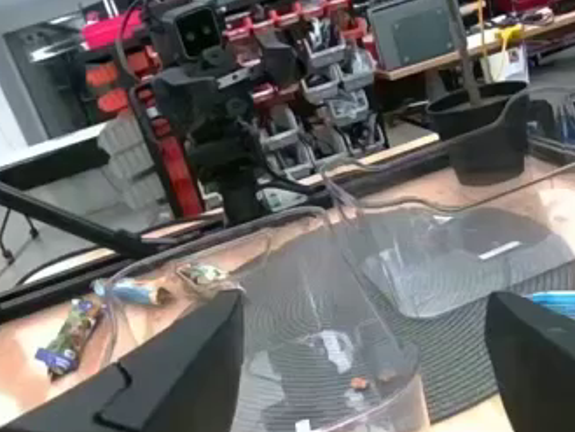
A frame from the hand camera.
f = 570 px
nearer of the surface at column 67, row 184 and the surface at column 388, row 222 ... surface at column 388, row 222
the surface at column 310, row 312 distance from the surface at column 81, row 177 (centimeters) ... 493.7
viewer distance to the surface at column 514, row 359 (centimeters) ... 9.2
